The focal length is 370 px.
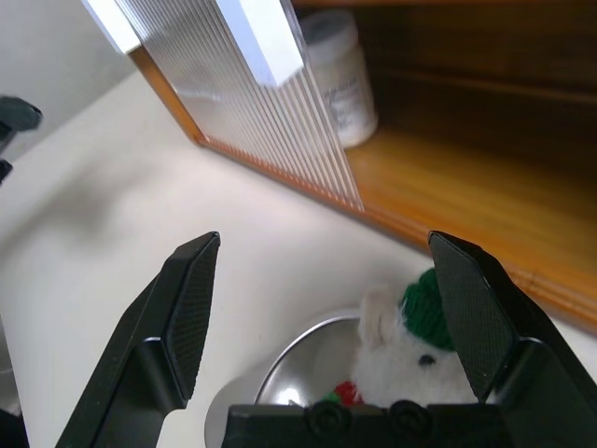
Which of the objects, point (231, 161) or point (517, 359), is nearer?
point (517, 359)

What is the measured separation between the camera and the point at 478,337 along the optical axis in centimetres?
7.8

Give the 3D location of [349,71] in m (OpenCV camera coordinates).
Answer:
(0.037, -0.100, 0.241)

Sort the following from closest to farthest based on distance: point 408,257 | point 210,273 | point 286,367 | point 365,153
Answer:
1. point 210,273
2. point 286,367
3. point 408,257
4. point 365,153

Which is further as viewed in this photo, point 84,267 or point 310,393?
point 84,267

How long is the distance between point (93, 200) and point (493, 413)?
431 mm

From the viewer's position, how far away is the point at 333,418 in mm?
62

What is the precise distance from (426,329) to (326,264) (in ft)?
0.41

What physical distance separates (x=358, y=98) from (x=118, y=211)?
26.2 centimetres

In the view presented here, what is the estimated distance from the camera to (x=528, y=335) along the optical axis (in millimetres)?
66

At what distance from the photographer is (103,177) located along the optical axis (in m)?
0.43

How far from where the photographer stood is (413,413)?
0.06 metres

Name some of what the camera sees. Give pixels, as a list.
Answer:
- white bottle [335, 78]

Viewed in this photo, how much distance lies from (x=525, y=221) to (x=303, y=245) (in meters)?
0.14

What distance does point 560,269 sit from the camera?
0.18 metres

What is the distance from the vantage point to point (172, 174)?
38.3 centimetres

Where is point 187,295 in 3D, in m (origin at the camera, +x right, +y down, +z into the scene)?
(-0.022, 0.015, 0.078)

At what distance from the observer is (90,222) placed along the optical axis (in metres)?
0.38
